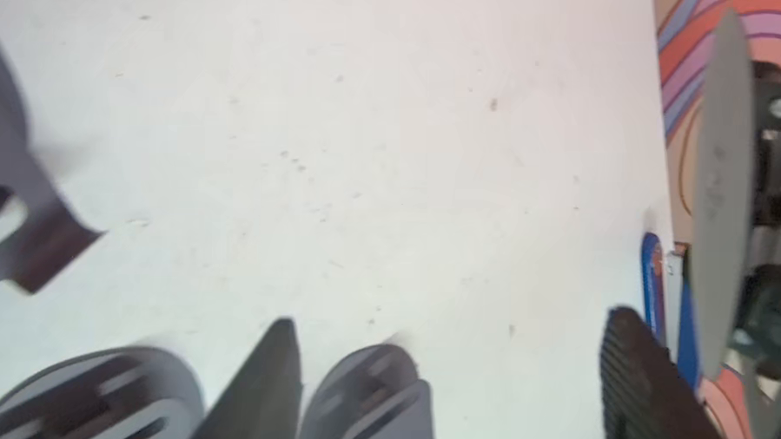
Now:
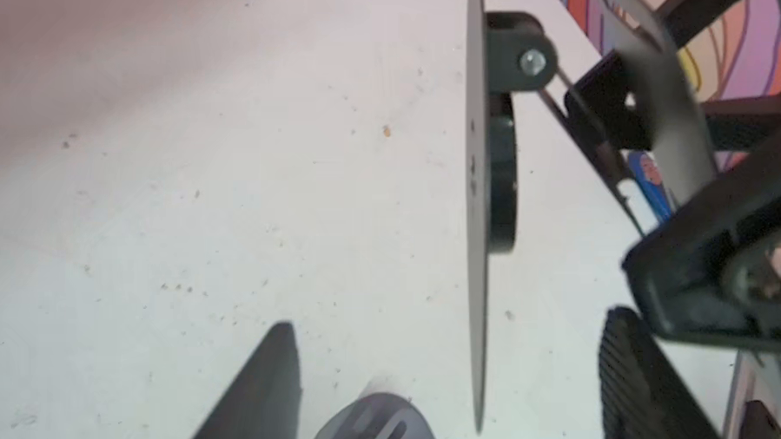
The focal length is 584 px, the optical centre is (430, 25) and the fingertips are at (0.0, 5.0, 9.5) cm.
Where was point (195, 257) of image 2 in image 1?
[317, 139]
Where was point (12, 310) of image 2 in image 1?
[165, 106]
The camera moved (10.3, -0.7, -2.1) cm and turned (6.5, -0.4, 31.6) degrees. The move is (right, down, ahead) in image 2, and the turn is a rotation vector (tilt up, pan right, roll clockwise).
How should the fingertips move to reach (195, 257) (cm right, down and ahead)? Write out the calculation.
Match in image 1: (317, 139)
Lens distortion: small
Without the rotation = (317, 139) rotated by (-6.5, 0.4, -31.6) degrees = (414, 249)
Shift in x = 414 - 195 = 219 px
Pixels from centre = 414 - 430 = -16 px
Depth = (focal length × move right - pixels from centre × move ahead) / shift = (584 × 10.3 - (-16) × (-2.1)) / 219 = (6015.2 - 33.6) / 219 = 5981.6 / 219 = 27.3 cm
Right of the camera ≈ -11.0 cm
Down from the camera ≈ 10.2 cm
Offset = (right, down, depth) - fingertips = (-11.0, 10.2, 27.3) - (0.0, 5.0, 9.5) = (-11.0, 5.2, 17.8) cm
Between the fingers? no
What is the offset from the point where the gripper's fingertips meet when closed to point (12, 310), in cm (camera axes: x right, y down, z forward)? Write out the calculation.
Match in image 1: (165, 106)
Lens distortion: small
Without the rotation = (165, 106) rotated by (-6.5, 0.4, -31.6) degrees = (263, 303)
Shift in x = 263 - 12 = 251 px
Pixels from centre = 263 - 430 = -167 px
Depth = (focal length × move right - pixels from centre × move ahead) / shift = (584 × 10.3 - (-167) × (-2.1)) / 251 = (6015.2 - 350.7) / 251 = 5664.5 / 251 = 22.6 cm
Right of the camera ≈ -16.2 cm
Down from the camera ≈ 10.3 cm
Offset = (right, down, depth) - fingertips = (-16.2, 10.3, 22.6) - (0.0, 5.0, 9.5) = (-16.2, 5.3, 13.1) cm
Between the fingers? no
